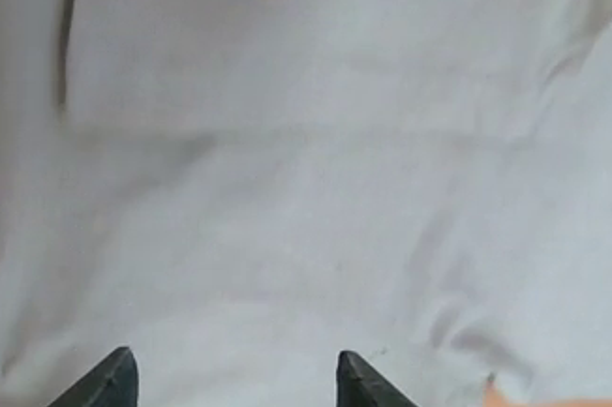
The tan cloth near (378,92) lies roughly 12 centimetres from the fingertips.
